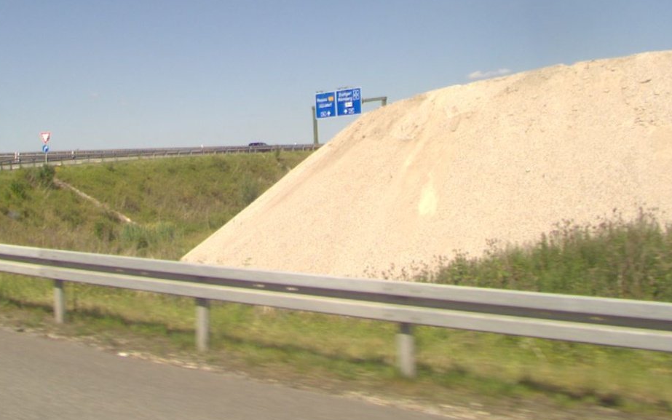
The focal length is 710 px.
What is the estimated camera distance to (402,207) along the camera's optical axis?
31.8m

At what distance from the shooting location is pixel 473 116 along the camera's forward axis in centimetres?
3546

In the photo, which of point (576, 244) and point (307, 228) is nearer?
point (576, 244)

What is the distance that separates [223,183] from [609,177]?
54.7m

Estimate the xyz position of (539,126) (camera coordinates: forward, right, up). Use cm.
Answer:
(3305, 884, 361)

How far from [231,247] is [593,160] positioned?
16.9 meters

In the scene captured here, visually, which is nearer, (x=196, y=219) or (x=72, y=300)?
(x=72, y=300)

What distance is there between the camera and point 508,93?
35.9 meters

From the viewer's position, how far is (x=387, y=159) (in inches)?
1389

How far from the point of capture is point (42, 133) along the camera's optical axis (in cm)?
6338

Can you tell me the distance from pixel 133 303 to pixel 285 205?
89.9 feet

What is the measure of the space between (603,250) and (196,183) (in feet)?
201

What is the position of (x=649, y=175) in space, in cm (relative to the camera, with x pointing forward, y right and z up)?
(2813, 1134, 127)

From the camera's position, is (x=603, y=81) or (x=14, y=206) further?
(x=14, y=206)

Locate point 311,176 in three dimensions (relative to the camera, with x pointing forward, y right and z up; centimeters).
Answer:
(3835, -138, 175)

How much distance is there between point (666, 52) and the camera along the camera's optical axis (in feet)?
112

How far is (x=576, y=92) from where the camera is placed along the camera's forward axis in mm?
34137

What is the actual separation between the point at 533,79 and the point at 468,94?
316 cm

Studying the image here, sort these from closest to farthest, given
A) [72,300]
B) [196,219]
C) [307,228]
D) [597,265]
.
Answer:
[72,300], [597,265], [307,228], [196,219]

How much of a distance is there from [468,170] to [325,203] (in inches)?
266

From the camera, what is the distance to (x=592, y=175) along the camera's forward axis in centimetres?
2909

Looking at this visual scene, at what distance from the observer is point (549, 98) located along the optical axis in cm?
3442

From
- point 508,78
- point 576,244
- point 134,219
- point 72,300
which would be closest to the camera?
point 72,300
